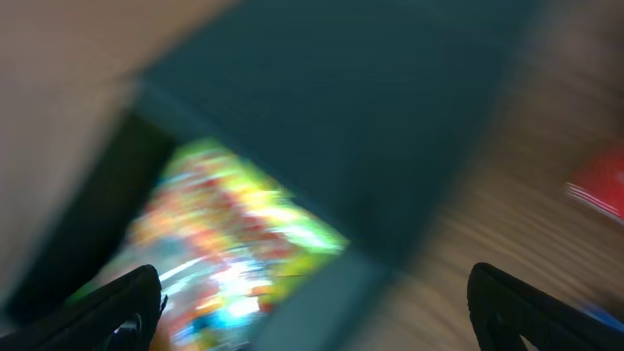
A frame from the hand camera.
Q: how far apart the spot at (208, 86) and the packet at (224, 234)
In millimetres, please. Leave out the unit.
A: 124
Q: what depth is the spot at (342, 123) at
In millimetres, please. Leave out the unit.
A: 243
Q: At what distance from the camera does the packet at (224, 234) appear (millimetres)? Leave out the unit.
A: 244
Q: From where this photo was taken, how far away is the spot at (244, 178) (millimetres)? Leave out the unit.
A: 243
Q: Straight-line distance, the spot at (251, 24) to the spot at (372, 127) (millimetres)? Leave out the unit.
A: 133
